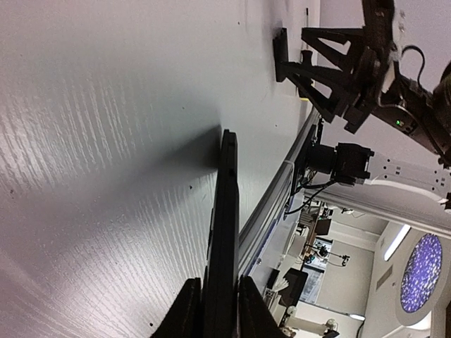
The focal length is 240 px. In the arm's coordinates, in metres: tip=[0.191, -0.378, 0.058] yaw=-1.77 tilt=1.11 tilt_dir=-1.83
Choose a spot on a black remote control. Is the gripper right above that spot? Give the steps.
Black remote control: at (227, 232)
Spot straight below the gripper: (129, 245)
Gap right in the picture ≈ 0.013 m
Gap up in the picture ≈ 0.022 m
Picture right, in the arm's axes = (cos(yaw), sin(yaw)) = (cos(-1.77), sin(-1.77)) = (-0.198, -0.980)
Picture up, in the arm's axes = (-sin(yaw), cos(yaw)) = (0.980, -0.198)
Move = gap right × picture right + gap up × picture up = 0.013 × (-0.198, -0.980) + 0.022 × (0.980, -0.198) = (0.019, -0.017) m
Goal = tip + move = (0.191, -0.378) + (0.019, -0.017) = (0.210, -0.395) m
Length of the move = √(0.019² + (-0.017)²) = 0.025 m
Lined up (within 0.02 m)? 0.025 ≥ 0.02, so no
